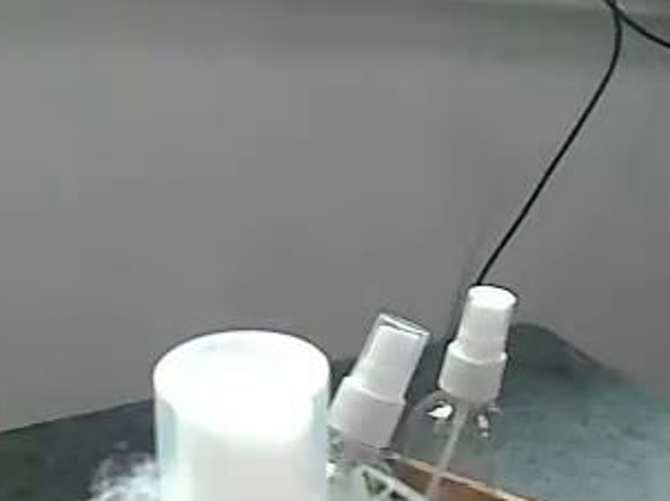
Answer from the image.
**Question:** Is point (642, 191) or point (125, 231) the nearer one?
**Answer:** point (125, 231)

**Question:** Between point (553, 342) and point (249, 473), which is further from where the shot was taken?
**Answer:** point (553, 342)

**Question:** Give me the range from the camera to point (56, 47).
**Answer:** 18.6 inches

